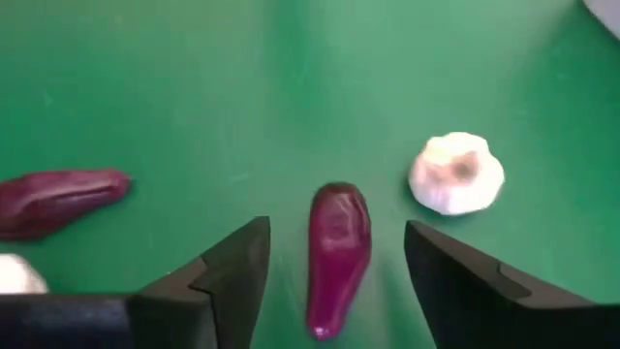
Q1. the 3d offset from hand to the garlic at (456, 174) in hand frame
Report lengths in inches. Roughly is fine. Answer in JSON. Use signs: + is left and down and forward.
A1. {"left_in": -2, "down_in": -1, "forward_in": 1}

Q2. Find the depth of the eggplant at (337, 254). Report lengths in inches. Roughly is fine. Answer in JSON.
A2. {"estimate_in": 4}

